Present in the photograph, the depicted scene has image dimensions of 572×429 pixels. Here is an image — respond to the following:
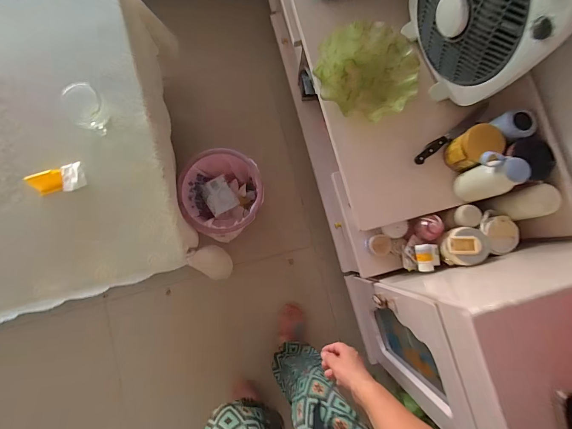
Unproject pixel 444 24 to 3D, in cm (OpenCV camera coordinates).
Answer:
(30.5, -36.6, 59.6)

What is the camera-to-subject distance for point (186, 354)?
1.196 meters

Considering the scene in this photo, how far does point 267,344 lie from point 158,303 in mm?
454

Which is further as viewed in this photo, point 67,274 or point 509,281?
point 67,274

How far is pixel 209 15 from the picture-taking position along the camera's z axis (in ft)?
3.632

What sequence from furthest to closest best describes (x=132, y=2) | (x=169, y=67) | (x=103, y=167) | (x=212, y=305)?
1. (x=212, y=305)
2. (x=169, y=67)
3. (x=132, y=2)
4. (x=103, y=167)

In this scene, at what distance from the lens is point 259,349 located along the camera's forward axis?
125.0 cm

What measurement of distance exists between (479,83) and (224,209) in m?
0.719

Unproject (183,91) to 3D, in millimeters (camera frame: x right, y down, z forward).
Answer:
(-386, -462, 1161)

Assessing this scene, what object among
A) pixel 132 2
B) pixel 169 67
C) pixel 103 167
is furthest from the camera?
pixel 169 67

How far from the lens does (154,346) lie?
116.7cm

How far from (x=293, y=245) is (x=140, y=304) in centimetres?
62.5

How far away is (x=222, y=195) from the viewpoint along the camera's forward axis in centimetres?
97.1

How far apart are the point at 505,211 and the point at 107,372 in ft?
5.465

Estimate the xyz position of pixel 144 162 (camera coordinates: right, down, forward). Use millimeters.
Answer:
(-338, -124, 736)

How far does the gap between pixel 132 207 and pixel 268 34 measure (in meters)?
0.834

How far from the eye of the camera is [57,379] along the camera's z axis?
143.2 cm

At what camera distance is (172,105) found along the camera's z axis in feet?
3.818

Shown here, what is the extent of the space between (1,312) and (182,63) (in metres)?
0.921

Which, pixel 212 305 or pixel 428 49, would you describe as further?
pixel 212 305

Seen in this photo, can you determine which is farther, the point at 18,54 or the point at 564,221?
the point at 18,54

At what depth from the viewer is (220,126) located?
1.241m

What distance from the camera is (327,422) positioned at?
0.583m
